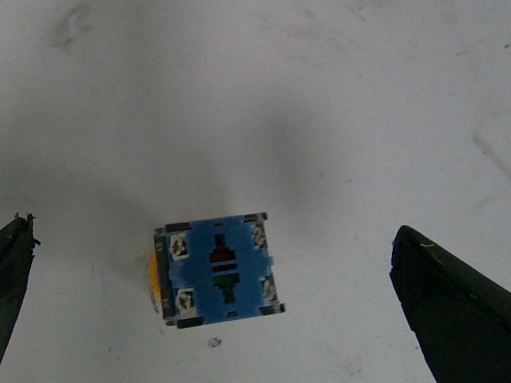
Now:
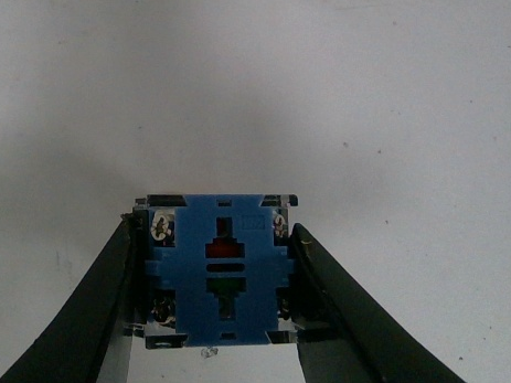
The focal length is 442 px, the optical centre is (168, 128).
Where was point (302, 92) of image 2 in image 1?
[287, 132]
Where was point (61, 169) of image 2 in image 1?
[94, 195]
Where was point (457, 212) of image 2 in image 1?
hidden
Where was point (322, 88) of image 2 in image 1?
[303, 129]
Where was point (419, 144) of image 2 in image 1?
[382, 174]
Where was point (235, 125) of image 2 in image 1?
[233, 159]
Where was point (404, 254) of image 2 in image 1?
[370, 263]
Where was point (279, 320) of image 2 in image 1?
[265, 299]
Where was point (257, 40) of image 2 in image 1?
[250, 90]
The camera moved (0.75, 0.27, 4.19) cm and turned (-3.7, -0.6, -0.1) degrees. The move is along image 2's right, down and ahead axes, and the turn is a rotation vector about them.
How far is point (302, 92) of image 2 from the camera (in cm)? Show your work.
In image 1: (287, 132)
Lens distortion: small
Without the rotation = (287, 132) rotated by (3.7, 0.6, 0.1) degrees = (292, 104)
Parallax in y = 104 − 92 = 12 px
Pixels from centre = 104 − 128 = -24 px
Depth = (focal length × move down − pixels from centre × move ahead) ÷ parallax = (442 × 0.27 − (-24) × 4.19) ÷ 12 = (119.34 − (-100.56)) ÷ 12 = 219.9 ÷ 12 = 18.3 cm
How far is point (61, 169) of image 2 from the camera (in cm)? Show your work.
In image 1: (94, 195)
Lens distortion: small
Without the rotation = (94, 195) rotated by (3.7, 0.6, 0.1) degrees = (99, 166)
Parallax in x = 99 − 61 = 38 px
Pixels from centre = 99 − 168 = -69 px
Depth = (focal length × move right − pixels from centre × move ahead) ÷ parallax = (442 × 0.75 − (-69) × 4.19) ÷ 38 = (331.5 − (-289.11)) ÷ 38 = 620.61 ÷ 38 = 16.3 cm
